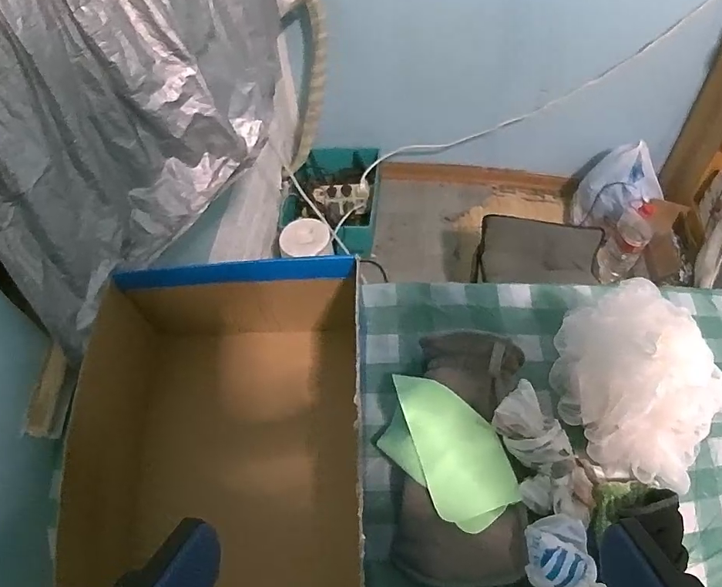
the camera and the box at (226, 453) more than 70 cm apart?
No
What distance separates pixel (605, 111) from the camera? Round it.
I'd estimate 120 cm.
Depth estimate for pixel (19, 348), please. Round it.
Somewhere near 38 cm.
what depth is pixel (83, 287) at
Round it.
It's 45 cm away.
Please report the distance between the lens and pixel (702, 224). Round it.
Depth: 109 cm.
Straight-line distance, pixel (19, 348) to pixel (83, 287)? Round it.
Looks like 10 cm.
